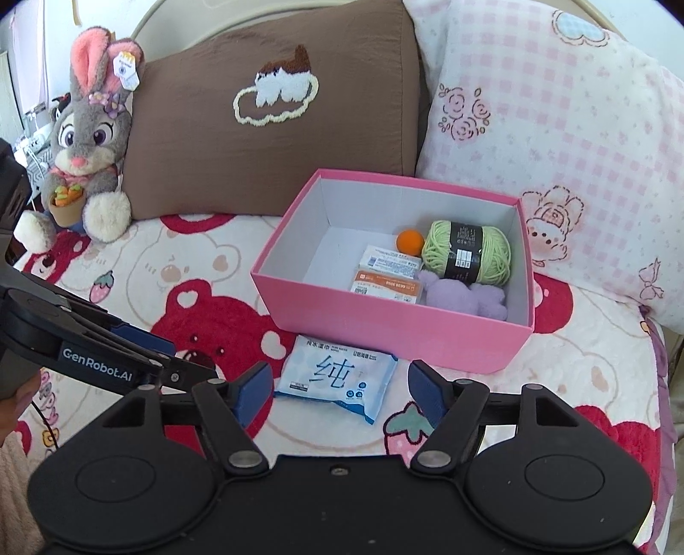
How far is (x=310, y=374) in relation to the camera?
1.026 feet

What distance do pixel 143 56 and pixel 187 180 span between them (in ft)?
1.05

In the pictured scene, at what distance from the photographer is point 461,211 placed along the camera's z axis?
1.332 ft

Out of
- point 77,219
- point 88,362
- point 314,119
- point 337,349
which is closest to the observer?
point 88,362

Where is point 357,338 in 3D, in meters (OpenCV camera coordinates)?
(0.017, 0.050, 0.350)

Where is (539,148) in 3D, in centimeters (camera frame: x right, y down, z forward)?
(25.0, -18.3, 31.5)

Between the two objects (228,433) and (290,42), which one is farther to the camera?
(290,42)

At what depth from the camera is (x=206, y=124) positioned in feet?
1.48

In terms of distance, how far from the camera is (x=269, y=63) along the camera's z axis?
380 mm

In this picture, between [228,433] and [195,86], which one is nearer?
[228,433]

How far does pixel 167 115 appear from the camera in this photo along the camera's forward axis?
47.3 cm

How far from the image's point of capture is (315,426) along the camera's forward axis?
292 mm

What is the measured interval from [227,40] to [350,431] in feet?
2.09

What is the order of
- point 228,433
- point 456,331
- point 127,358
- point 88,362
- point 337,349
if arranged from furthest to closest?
1. point 337,349
2. point 456,331
3. point 127,358
4. point 88,362
5. point 228,433

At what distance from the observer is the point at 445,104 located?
350 mm

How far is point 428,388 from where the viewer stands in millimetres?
108

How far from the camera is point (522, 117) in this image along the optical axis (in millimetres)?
305

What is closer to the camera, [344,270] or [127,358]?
[127,358]

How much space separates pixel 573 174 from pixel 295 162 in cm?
39.0

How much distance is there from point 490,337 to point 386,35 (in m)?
0.39

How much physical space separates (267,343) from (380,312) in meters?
0.15

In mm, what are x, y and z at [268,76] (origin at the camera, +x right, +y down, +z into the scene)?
(-108, -321, 383)

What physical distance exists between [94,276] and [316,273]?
45.8 centimetres
